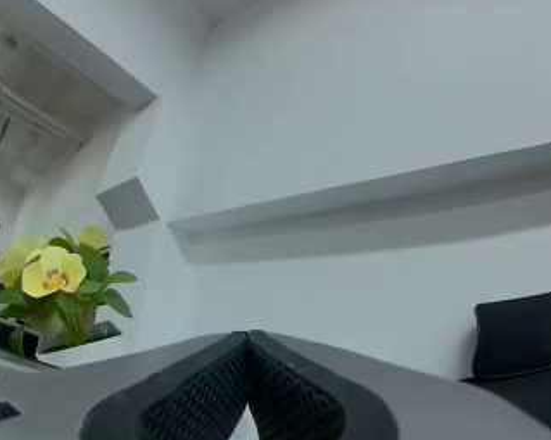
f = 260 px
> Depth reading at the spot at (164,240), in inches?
41.3 inches
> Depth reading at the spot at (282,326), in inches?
32.5 inches
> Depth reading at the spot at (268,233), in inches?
38.6 inches
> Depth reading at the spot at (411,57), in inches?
29.5 inches
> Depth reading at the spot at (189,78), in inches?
57.0 inches
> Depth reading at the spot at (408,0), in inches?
33.3 inches
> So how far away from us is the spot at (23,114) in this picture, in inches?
83.6 inches
